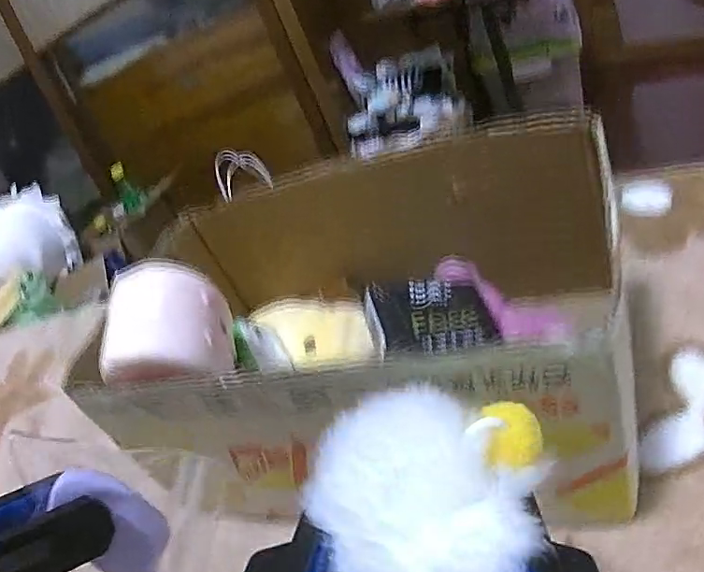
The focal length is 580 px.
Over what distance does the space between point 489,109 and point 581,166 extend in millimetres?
1282

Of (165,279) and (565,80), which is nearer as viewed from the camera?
(165,279)

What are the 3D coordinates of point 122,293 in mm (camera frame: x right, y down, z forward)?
(-102, 1, 243)

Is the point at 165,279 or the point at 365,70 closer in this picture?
the point at 165,279

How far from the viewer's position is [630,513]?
0.192m

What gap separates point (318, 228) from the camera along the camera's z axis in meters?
0.324

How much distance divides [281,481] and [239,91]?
1.342 metres

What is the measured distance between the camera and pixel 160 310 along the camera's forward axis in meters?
0.231

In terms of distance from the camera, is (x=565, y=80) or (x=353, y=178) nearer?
(x=353, y=178)

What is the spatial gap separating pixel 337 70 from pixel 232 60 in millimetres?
268

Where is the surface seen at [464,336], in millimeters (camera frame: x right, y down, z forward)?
(41, 18, 211)

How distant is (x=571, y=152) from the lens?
252 millimetres

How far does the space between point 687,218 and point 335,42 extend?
1.243m

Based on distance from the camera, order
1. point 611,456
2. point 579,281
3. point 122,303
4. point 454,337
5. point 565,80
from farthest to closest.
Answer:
point 565,80, point 579,281, point 122,303, point 454,337, point 611,456

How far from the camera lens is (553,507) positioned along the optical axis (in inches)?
7.87

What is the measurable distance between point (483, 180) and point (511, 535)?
8.40 inches

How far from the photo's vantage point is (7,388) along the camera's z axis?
540 mm

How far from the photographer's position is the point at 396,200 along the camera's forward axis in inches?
11.76

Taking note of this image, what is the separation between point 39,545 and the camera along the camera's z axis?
0.444ft

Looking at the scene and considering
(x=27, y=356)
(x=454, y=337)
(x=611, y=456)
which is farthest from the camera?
(x=27, y=356)

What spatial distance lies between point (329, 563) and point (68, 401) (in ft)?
1.462

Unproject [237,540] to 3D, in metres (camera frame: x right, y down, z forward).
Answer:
(-0.063, 0.130, 0.275)

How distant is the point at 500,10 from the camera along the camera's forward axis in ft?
3.667
